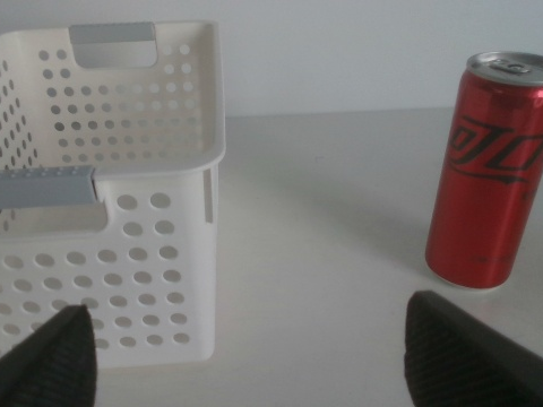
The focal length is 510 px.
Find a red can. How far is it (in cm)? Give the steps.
Pixel: (498, 170)
Edge pixels: (455, 283), (524, 53)
Size in the image = √((524 − 455)² + (283 − 53)²) = 240 px
True size ≈ 14.9 cm
Depth = focal length × true size / size in the image = 510 × 14.9 / 240 = 31.7 cm
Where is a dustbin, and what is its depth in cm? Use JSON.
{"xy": [58, 204], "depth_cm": 22.7}
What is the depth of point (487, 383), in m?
0.09
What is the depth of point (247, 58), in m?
0.59
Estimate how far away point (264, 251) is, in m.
0.39
